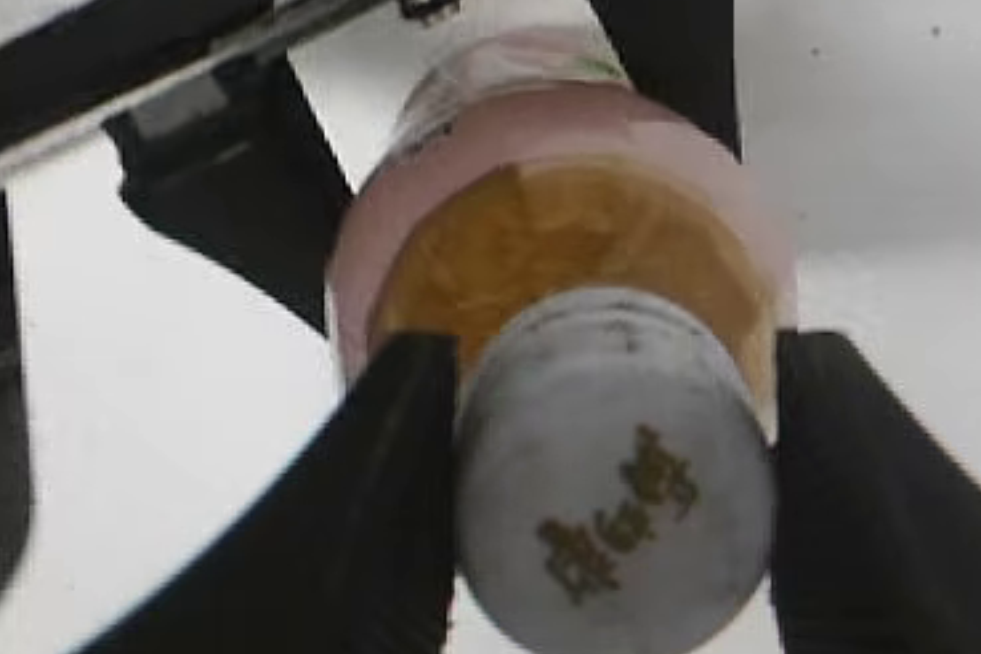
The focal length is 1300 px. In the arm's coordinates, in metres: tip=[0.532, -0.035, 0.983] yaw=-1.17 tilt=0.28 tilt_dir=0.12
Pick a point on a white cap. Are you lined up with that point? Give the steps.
White cap: at (615, 487)
Where the gripper would land: (621, 432)
Gap right in the picture ≈ -0.003 m
Gap up in the picture ≈ 0.003 m
Picture right, in the arm's axes = (cos(yaw), sin(yaw)) = (cos(-1.17), sin(-1.17)) = (0.390, -0.921)
Picture up, in the arm's axes = (-sin(yaw), cos(yaw)) = (0.921, 0.390)
Move = gap right × picture right + gap up × picture up = -0.003 × (0.390, -0.921) + 0.003 × (0.921, 0.390) = (0.002, 0.004) m
Goal = tip + move = (0.532, -0.035) + (0.002, 0.004) = (0.534, -0.031) m
Length of the move = √(0.002² + 0.004²) = 0.004 m
Lined up (within 0.02 m)? 0.004 < 0.02, so yes
